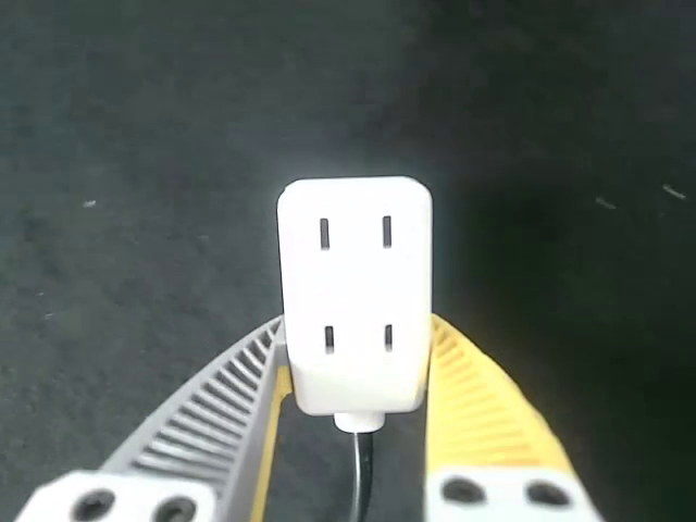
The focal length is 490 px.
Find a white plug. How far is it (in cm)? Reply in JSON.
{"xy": [356, 234], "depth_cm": 10.3}
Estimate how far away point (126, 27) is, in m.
0.17
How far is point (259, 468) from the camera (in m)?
0.09
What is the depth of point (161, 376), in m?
0.17
